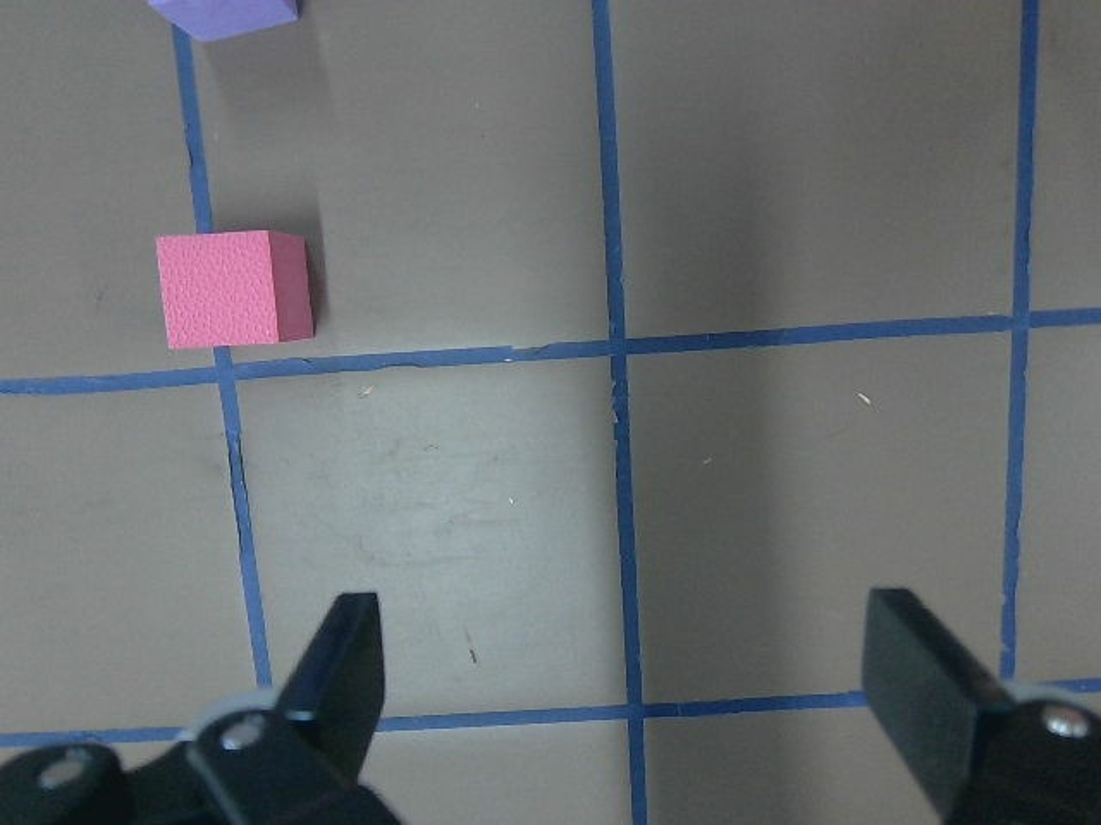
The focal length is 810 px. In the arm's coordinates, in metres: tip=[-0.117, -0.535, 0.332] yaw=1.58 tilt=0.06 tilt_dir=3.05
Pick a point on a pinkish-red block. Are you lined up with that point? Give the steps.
Pinkish-red block: pixel (234, 287)
Spot straight below the gripper: (593, 394)
Offset right in the picture ≈ -0.188 m
Offset up in the picture ≈ 0.067 m
Picture right, in the arm's axes = (cos(yaw), sin(yaw)) = (cos(1.58), sin(1.58)) = (-0.009, 1.000)
Picture up, in the arm's axes = (-sin(yaw), cos(yaw)) = (-1.000, -0.009)
Move = offset right * picture right + offset up * picture up = -0.188 * (-0.009, 1.000) + 0.067 * (-1.000, -0.009) = (-0.065, -0.189) m
Goal = tip + move = (-0.117, -0.535) + (-0.065, -0.189) = (-0.182, -0.724) m
Distance to move = sqrt((-0.065)^2 + (-0.189)^2) = 0.200 m
Lined up (within 0.02 m)? 0.200 >= 0.02, so no
